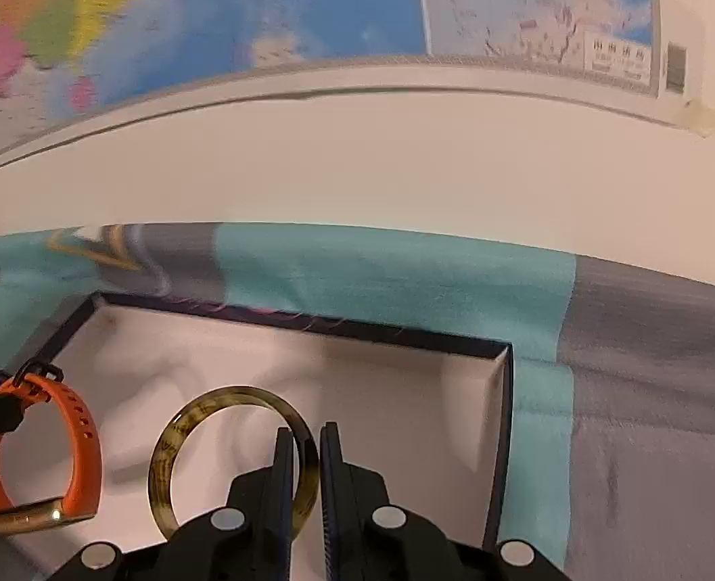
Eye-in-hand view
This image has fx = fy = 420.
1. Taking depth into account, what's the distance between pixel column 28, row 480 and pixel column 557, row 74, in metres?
My estimate is 0.392 m.
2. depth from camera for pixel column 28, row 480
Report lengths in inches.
I'd estimate 7.0 in.
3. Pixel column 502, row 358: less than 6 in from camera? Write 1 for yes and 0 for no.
0
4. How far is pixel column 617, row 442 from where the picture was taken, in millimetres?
I'd estimate 177 mm.
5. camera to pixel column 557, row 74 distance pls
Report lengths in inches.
7.3 in, roughly.
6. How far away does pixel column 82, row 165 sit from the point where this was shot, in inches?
Roughly 12.5 in from the viewpoint.
